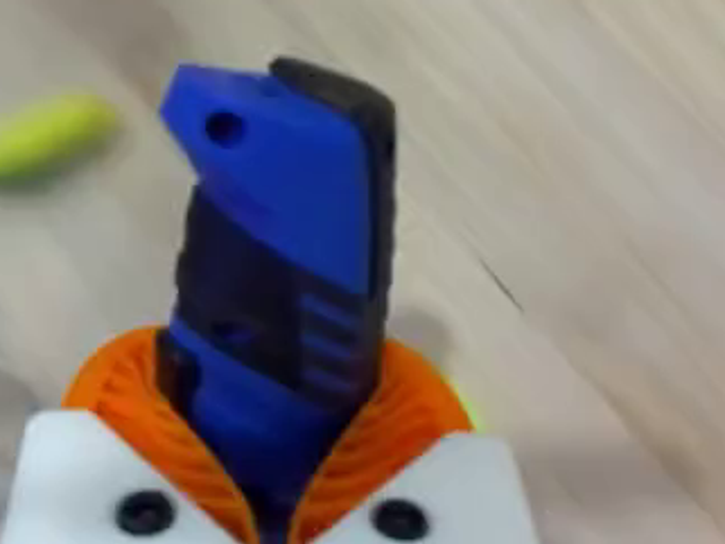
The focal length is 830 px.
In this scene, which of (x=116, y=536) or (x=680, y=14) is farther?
(x=680, y=14)

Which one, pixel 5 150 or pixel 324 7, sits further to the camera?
pixel 324 7

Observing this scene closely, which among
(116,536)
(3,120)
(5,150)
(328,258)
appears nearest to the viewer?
(116,536)

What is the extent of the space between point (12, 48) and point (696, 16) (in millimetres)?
394

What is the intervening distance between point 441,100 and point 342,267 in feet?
1.150

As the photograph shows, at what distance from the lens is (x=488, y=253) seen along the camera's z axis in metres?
0.458

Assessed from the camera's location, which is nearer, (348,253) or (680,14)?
(348,253)

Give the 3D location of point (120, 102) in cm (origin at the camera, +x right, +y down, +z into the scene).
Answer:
(-14.3, -10.1, 47.7)

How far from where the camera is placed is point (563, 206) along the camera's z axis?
46.3cm

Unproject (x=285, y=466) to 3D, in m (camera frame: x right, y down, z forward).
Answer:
(-0.015, 0.037, 0.155)

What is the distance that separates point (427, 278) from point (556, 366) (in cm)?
8.0

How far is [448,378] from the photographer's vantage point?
1.461 feet

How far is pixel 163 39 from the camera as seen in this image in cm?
48.6

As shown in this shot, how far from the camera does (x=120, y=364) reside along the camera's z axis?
0.149 m

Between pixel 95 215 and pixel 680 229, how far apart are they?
31.9cm

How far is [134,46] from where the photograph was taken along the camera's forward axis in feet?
1.592

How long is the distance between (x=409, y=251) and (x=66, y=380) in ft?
0.668

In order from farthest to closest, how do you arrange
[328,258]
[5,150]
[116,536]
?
[5,150] → [328,258] → [116,536]

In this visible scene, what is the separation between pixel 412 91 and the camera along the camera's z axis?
477 millimetres

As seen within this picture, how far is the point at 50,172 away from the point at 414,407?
1.257 feet

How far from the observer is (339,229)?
0.140 meters

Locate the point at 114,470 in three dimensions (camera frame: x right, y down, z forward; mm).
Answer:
(-38, 30, 121)

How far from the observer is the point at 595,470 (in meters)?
0.437
